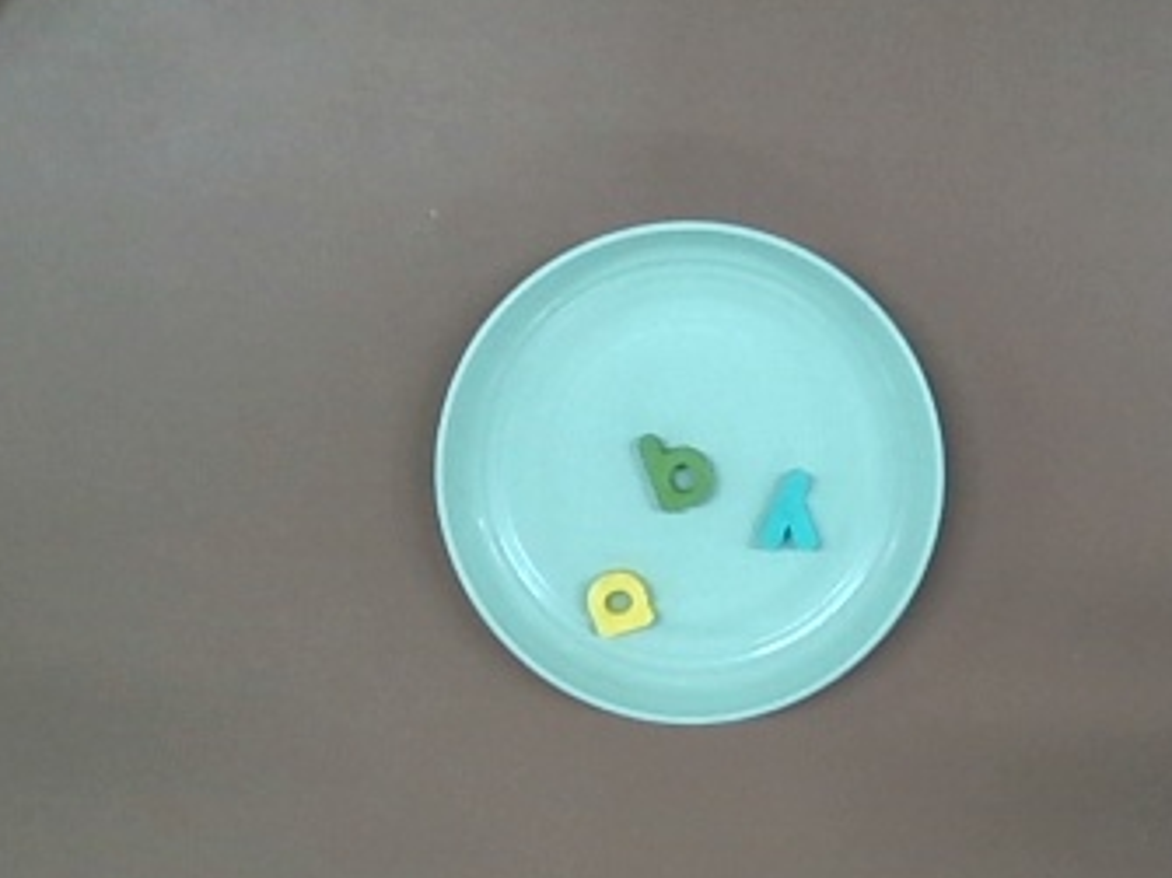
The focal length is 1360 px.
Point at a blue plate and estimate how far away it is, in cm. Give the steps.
Position in the image: (715, 337)
Edge pixels: (439, 473), (942, 473)
Apparent span = 942 - 439 = 503 px
Actual span: about 19.8 cm
Depth = focal length * actual span / apparent span = 1360 * 19.8 / 503 = 53.5 cm
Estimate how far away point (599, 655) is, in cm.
55.5
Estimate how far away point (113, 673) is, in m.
0.574
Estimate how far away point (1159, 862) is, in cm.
57.5
